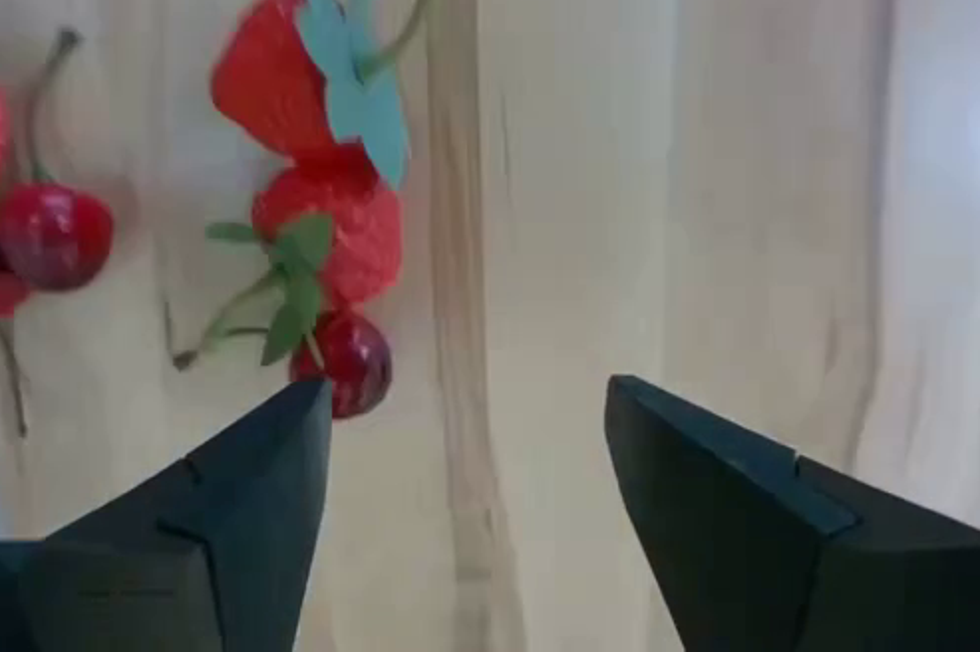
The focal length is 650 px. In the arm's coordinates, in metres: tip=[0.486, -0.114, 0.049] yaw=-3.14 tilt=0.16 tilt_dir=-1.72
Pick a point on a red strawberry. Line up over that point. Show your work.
Red strawberry: pixel (265, 78)
Going straight down, the gripper lands at: (463, 330)
Offset right in the picture ≈ -0.041 m
Offset up in the picture ≈ 0.056 m
Picture right, in the arm's axes = (cos(yaw), sin(yaw)) = (cos(-3.14), sin(-3.14)) = (-1.000, -0.002)
Picture up, in the arm's axes = (-sin(yaw), cos(yaw)) = (0.002, -1.000)
Move = offset right × picture right + offset up × picture up = -0.041 × (-1.000, -0.002) + 0.056 × (0.002, -1.000) = (0.041, -0.056) m
New position = tip + move = (0.486, -0.114) + (0.041, -0.056) = (0.527, -0.170) m
Length of the move = √(0.041² + (-0.056)²) = 0.069 m
Already lined up (within 0.02 m)? 0.069 ≥ 0.02, so no
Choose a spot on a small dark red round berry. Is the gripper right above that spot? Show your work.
Small dark red round berry: pixel (54, 221)
Going straight down, the gripper lands at: (463, 330)
Offset right in the picture ≈ -0.083 m
Offset up in the picture ≈ 0.029 m
Picture right, in the arm's axes = (cos(yaw), sin(yaw)) = (cos(-3.14), sin(-3.14)) = (-1.000, -0.002)
Picture up, in the arm's axes = (-sin(yaw), cos(yaw)) = (0.002, -1.000)
Move = offset right × picture right + offset up × picture up = -0.083 × (-1.000, -0.002) + 0.029 × (0.002, -1.000) = (0.083, -0.029) m
New position = tip + move = (0.486, -0.114) + (0.083, -0.029) = (0.569, -0.143) m
Length of the move = √(0.083² + (-0.029)²) = 0.088 m
Lined up (within 0.02 m)? 0.088 ≥ 0.02, so no
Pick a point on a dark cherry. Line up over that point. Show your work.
Dark cherry: pixel (354, 346)
Going straight down, the gripper lands at: (463, 330)
Offset right in the picture ≈ -0.025 m
Offset up in the picture ≈ 0.001 m
Picture right, in the arm's axes = (cos(yaw), sin(yaw)) = (cos(-3.14), sin(-3.14)) = (-1.000, -0.002)
Picture up, in the arm's axes = (-sin(yaw), cos(yaw)) = (0.002, -1.000)
Move = offset right × picture right + offset up × picture up = -0.025 × (-1.000, -0.002) + 0.001 × (0.002, -1.000) = (0.025, -0.001) m
New position = tip + move = (0.486, -0.114) + (0.025, -0.001) = (0.511, -0.115) m
Length of the move = √(0.025² + (-0.001)²) = 0.025 m
Already lined up (within 0.02 m)? 0.025 ≥ 0.02, so no
